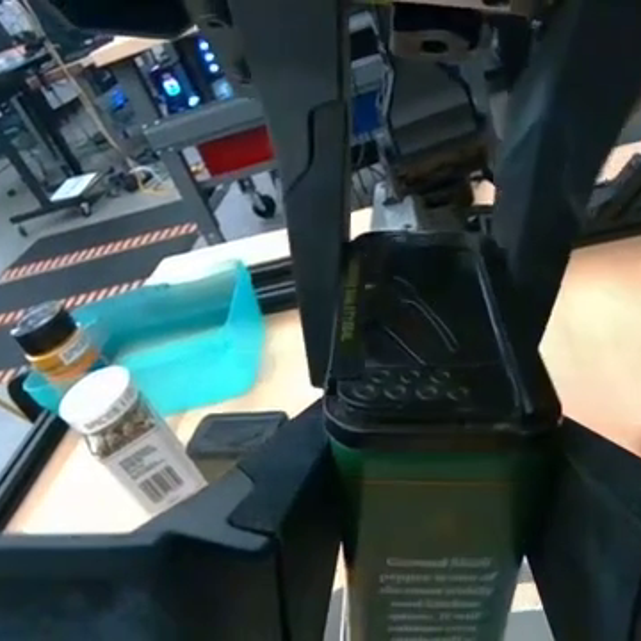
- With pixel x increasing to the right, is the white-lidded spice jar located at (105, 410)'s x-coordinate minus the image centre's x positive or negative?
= negative
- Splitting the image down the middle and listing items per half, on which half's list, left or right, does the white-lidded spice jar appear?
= left
